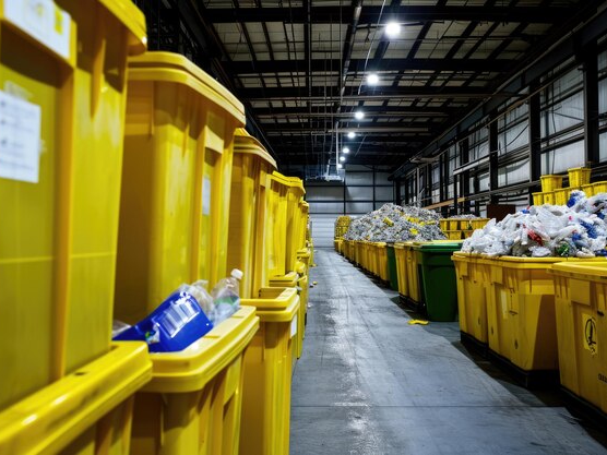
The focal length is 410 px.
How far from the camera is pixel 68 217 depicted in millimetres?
668

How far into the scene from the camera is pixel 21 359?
23.0 inches

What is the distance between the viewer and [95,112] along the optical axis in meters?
0.75

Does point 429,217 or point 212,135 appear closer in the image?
point 212,135

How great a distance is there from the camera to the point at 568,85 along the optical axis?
8.78 m

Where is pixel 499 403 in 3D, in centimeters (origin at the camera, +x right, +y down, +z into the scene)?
(138, 124, 288)

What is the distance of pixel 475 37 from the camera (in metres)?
8.79

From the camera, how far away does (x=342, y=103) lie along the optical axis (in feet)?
38.8

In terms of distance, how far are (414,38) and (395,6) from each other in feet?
5.86

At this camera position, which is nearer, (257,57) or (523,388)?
(523,388)

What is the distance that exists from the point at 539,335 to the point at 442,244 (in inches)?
88.2

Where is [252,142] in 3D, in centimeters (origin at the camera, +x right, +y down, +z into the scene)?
(-24, -40, 195)

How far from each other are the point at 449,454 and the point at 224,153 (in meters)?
1.98

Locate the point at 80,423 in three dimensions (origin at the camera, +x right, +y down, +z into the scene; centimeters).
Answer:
(-32, 29, 60)

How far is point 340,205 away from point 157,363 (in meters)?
24.5

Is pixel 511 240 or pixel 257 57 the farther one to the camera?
pixel 257 57

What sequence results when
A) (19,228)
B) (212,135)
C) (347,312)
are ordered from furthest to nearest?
(347,312) > (212,135) > (19,228)

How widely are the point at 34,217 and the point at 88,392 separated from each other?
0.28 m

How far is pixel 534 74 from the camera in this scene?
9.64 metres

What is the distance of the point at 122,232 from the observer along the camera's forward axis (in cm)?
111

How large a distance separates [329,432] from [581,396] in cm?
163

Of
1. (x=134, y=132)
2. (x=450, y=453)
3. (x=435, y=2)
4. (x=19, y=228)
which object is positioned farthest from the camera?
(x=435, y=2)

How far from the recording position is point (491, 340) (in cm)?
370
